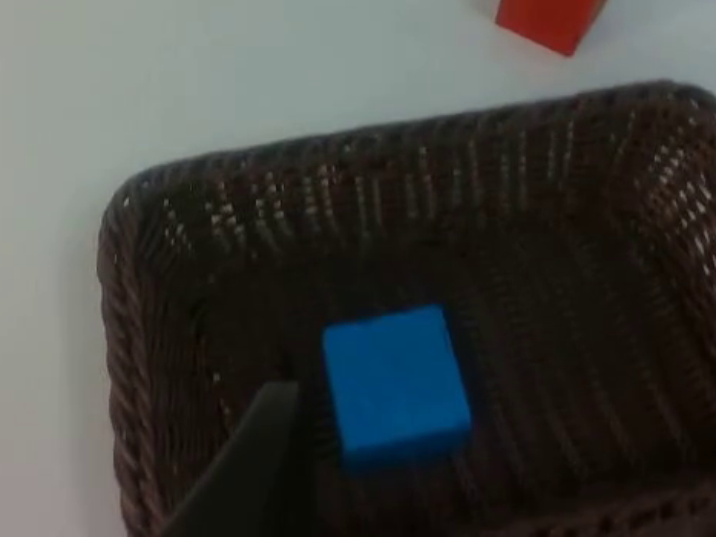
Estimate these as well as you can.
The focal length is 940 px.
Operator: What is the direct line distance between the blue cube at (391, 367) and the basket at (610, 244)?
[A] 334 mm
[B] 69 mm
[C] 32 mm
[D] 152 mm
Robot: D
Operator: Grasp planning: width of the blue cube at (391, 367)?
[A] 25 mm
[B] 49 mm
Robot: B
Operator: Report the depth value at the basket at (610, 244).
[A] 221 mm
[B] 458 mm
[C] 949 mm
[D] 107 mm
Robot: B
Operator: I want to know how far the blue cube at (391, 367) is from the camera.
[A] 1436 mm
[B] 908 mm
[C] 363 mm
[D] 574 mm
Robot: C
